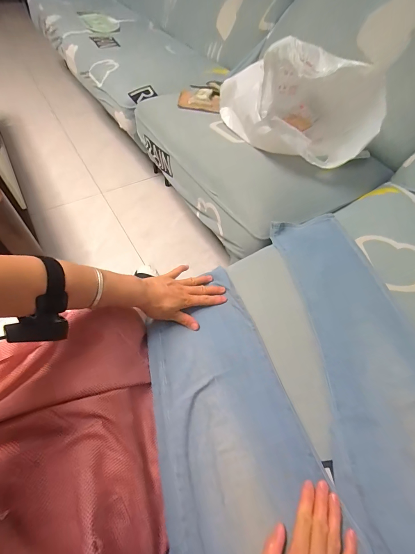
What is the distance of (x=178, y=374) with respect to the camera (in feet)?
1.524

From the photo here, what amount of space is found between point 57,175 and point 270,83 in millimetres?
1213

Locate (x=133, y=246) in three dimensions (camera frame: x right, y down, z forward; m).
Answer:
(-0.326, -0.133, 1.218)

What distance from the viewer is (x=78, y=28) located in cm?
136.5

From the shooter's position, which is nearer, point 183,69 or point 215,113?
point 215,113

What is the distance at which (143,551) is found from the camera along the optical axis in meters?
0.333

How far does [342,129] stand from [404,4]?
0.331 m

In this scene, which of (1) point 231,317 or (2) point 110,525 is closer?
(2) point 110,525

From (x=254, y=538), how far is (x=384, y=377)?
315mm

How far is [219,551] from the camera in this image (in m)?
0.348

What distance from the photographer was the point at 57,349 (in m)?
0.402

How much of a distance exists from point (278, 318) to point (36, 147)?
61.99 inches

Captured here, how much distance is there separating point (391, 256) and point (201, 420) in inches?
21.59

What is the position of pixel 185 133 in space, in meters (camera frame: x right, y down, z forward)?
(-0.076, -0.493, 0.948)

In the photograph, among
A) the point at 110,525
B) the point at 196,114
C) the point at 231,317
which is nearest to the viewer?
the point at 110,525

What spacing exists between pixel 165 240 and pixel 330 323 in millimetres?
842

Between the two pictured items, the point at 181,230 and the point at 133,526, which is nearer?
the point at 133,526

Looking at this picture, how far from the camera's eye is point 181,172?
0.943m

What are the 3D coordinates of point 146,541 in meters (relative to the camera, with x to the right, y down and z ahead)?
(-0.075, 0.325, 0.339)

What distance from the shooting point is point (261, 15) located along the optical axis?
1130mm

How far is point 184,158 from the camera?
0.921m

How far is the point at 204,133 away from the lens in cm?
92.8

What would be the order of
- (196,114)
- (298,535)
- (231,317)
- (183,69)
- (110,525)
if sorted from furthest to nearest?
1. (183,69)
2. (196,114)
3. (231,317)
4. (298,535)
5. (110,525)
